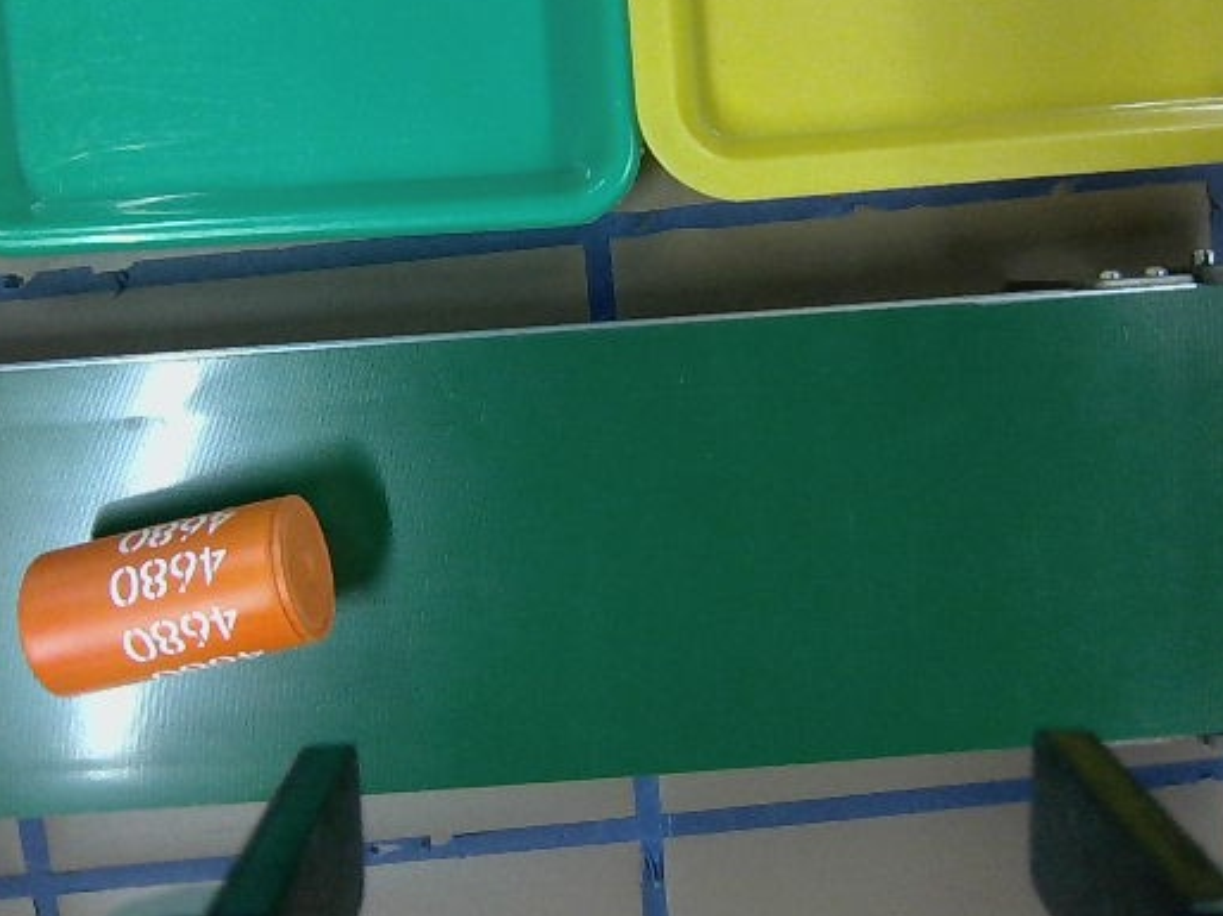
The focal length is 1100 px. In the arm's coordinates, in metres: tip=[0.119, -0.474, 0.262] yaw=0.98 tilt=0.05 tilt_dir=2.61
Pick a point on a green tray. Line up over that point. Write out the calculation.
Green tray: at (224, 17)
Spot straight below the gripper: (649, 518)
Offset right in the picture ≈ -0.152 m
Offset up in the picture ≈ 0.178 m
Picture right, in the arm's axes = (cos(yaw), sin(yaw)) = (cos(0.98), sin(0.98)) = (0.557, 0.830)
Picture up, in the arm's axes = (-sin(yaw), cos(yaw)) = (-0.830, 0.557)
Move = offset right × picture right + offset up × picture up = -0.152 × (0.557, 0.830) + 0.178 × (-0.830, 0.557) = (-0.232, -0.027) m
New position = tip + move = (0.119, -0.474) + (-0.232, -0.027) = (-0.113, -0.501) m
Distance to move = √((-0.232)² + (-0.027)²) = 0.234 m
Already lined up (within 0.02 m)? 0.234 ≥ 0.02, so no
